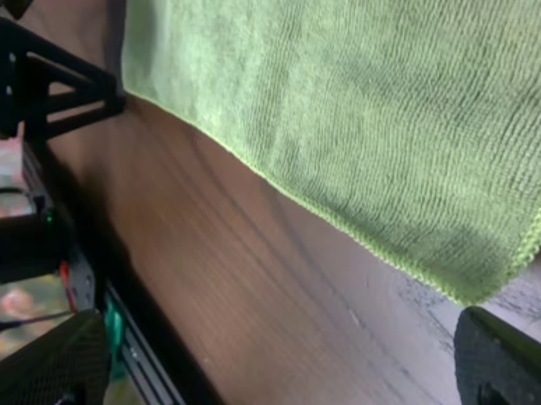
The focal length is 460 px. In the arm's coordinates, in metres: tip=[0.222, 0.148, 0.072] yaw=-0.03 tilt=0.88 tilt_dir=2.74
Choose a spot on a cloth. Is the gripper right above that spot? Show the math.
Cloth: pixel (401, 62)
Going straight down, the gripper lands at: (471, 258)
Offset right in the picture: about -0.030 m
Offset up in the picture: about 0.067 m
Picture right, in the arm's axes = (cos(yaw), sin(yaw)) = (cos(-0.03), sin(-0.03)) = (1.000, -0.030)
Picture up, in the arm's axes = (-sin(yaw), cos(yaw)) = (0.030, 1.000)
Move = offset right * picture right + offset up * picture up = -0.030 * (1.000, -0.030) + 0.067 * (0.030, 1.000) = (-0.028, 0.068) m
Goal = tip + move = (0.222, 0.148) + (-0.028, 0.068) = (0.194, 0.216) m
Distance to move = sqrt((-0.028)^2 + 0.068^2) = 0.074 m
Lined up (within 0.02 m)? 0.074 >= 0.02, so no
